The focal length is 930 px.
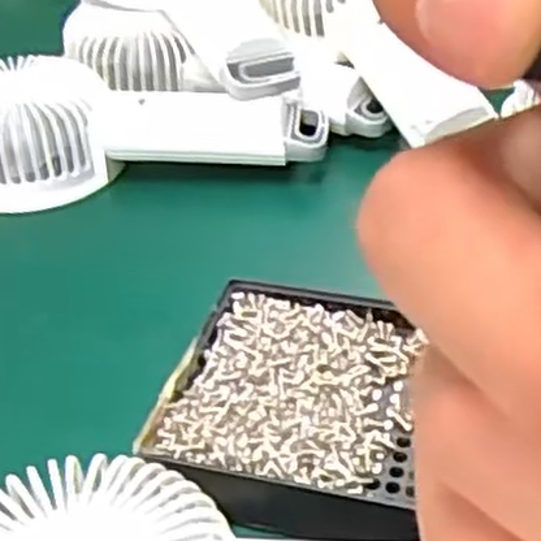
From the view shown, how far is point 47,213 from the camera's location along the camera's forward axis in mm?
419

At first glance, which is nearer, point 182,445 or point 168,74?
point 182,445

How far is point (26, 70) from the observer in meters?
0.440

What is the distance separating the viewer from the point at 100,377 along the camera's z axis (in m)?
0.336

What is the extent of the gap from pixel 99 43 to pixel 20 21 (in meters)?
0.295

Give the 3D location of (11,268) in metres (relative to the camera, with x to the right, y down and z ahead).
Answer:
(-0.109, -0.001, 0.394)

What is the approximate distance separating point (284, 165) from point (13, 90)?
0.126 metres

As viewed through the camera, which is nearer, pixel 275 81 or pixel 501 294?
pixel 501 294

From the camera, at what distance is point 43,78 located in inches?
17.20

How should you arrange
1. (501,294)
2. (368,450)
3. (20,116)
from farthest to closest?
(20,116) → (368,450) → (501,294)

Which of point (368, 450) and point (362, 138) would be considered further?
point (362, 138)

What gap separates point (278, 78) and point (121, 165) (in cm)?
8.3

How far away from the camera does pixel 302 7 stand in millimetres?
458

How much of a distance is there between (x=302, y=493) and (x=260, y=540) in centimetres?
2.5

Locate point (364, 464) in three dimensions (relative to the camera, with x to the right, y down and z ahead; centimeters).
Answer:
(2.8, 5.8, 27.7)

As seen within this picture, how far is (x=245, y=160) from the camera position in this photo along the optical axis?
0.427 metres

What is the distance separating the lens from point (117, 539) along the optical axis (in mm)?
227

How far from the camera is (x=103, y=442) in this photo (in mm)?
312

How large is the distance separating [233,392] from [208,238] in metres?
0.136

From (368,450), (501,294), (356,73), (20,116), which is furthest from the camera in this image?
(356,73)

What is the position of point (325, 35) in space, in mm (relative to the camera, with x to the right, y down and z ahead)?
(28, -116, 468)

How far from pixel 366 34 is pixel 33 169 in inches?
6.62

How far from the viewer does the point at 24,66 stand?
44.1 cm
